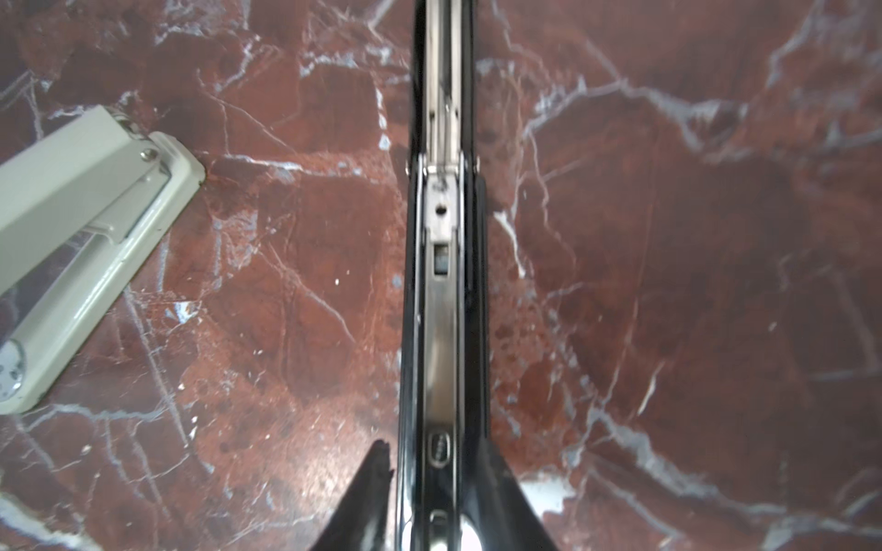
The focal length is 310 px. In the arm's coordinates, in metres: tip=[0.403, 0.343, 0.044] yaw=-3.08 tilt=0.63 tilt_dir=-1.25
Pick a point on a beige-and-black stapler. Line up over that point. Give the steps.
Beige-and-black stapler: pixel (71, 228)
Spot straight below the gripper: (426, 454)
Gap right in the picture ≈ -0.143 m
Gap up in the picture ≈ 0.073 m
Picture right, in the arm's axes = (cos(yaw), sin(yaw)) = (cos(-3.08), sin(-3.08)) = (-0.998, -0.062)
Picture up, in the arm's axes = (-sin(yaw), cos(yaw)) = (0.062, -0.998)
Move = gap right · picture right + gap up · picture up = -0.143 · (-0.998, -0.062) + 0.073 · (0.062, -0.998) = (0.147, -0.064) m
Target = tip + move = (0.403, 0.343) + (0.147, -0.064) = (0.550, 0.279) m
Length of the move = √(0.147² + (-0.064)²) = 0.160 m
Already lined up (within 0.02 m)? 0.160 ≥ 0.02, so no
